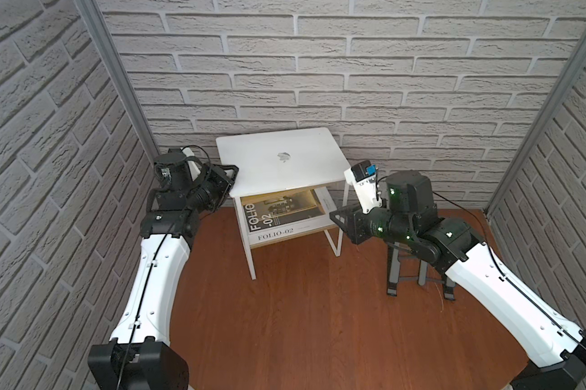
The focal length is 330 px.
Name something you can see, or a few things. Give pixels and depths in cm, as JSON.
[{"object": "Folio magazine book", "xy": [291, 215], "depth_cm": 93.9}, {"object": "black laptop stand", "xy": [395, 254], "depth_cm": 102.1}]
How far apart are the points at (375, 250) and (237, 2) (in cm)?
78.6
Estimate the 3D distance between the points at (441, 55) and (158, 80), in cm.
75.8
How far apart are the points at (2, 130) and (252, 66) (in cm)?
55.3
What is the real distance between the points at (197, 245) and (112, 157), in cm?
37.1
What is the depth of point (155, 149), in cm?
104.7
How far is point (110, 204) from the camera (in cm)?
86.2
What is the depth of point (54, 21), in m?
0.674
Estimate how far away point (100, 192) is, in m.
0.814
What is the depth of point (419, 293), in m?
1.004
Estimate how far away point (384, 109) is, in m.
0.967
